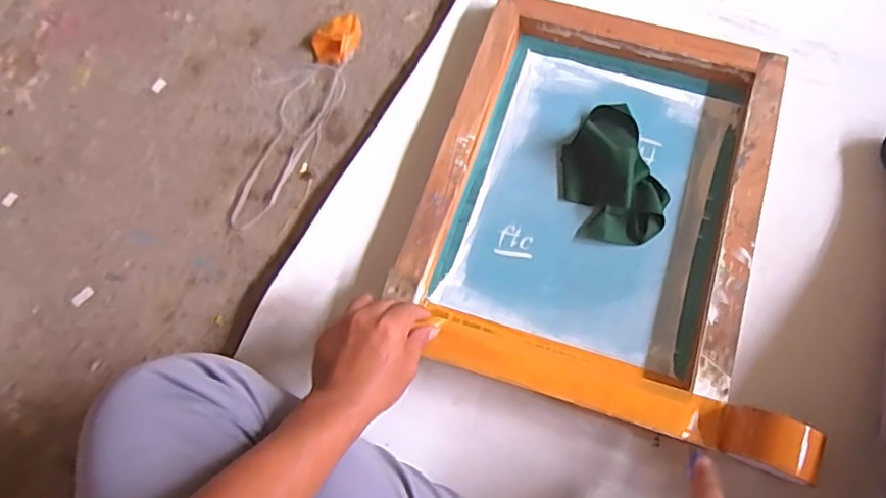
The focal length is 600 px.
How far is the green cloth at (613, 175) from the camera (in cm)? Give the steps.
Endpoints: (614, 104), (614, 245)
Actual size: about 16.7 cm
Size in pixels = 245 - 104 = 141 px
Distance = focal length * actual size / size in pixels = 600 * 16.7 / 141 = 71.1 cm
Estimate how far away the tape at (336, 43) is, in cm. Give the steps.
Endpoints: (338, 15), (337, 67)
Actual size: about 6.9 cm
Size in pixels = sqrt((338 - 337)^2 + (67 - 15)^2) = 52 px
Distance = focal length * actual size / size in pixels = 600 * 6.9 / 52 = 79.6 cm
